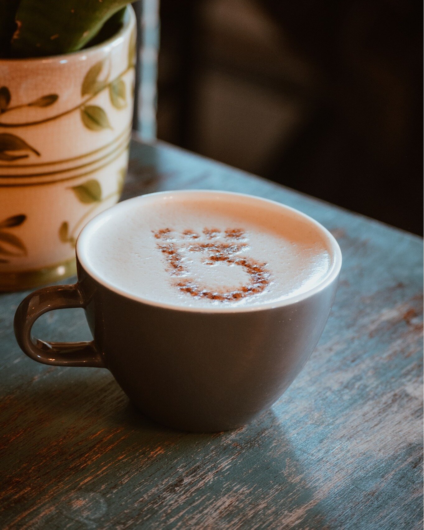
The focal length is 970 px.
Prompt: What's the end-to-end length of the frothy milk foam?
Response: 9.9 centimetres

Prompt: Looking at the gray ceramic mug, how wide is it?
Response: 11.2 centimetres

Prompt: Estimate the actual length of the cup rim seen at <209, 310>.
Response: 10.1 centimetres

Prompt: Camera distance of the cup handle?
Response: 39.0 centimetres

